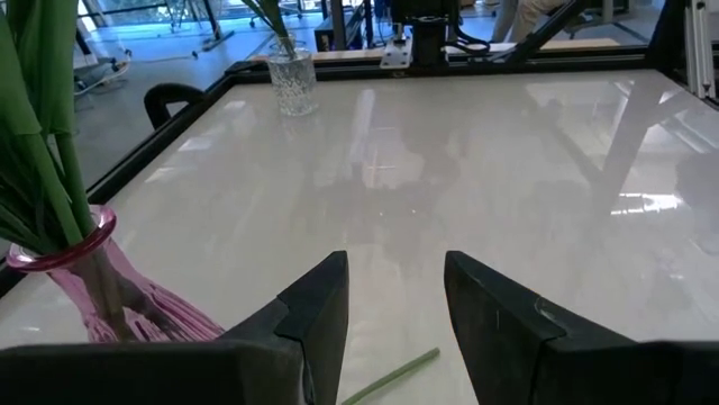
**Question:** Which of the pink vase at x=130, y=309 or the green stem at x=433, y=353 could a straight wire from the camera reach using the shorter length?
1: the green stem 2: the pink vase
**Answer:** 2

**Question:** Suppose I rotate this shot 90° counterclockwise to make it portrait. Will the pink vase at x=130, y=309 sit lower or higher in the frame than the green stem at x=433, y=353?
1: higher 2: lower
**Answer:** 2

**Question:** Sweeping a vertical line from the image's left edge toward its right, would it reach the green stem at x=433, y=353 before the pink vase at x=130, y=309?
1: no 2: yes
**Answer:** 1

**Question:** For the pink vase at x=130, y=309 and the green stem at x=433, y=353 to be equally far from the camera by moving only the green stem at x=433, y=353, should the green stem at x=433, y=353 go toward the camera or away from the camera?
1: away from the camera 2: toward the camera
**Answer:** 2

